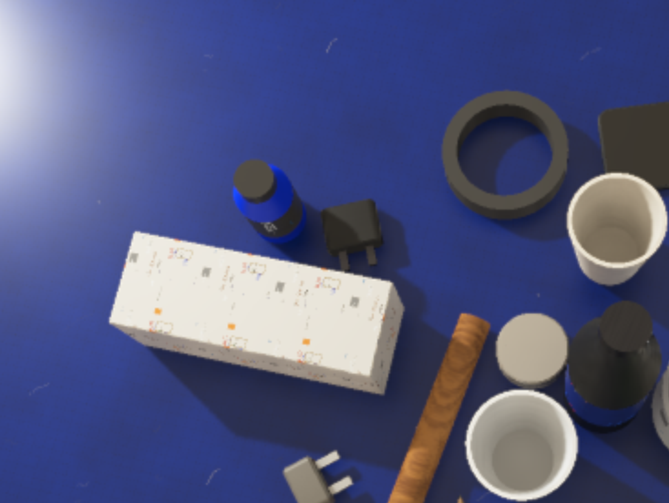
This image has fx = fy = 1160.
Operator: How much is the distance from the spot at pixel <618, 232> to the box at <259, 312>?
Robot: 287 millimeters
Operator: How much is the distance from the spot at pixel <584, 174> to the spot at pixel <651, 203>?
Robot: 100 millimeters
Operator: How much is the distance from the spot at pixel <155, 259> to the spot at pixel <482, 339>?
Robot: 251 millimeters
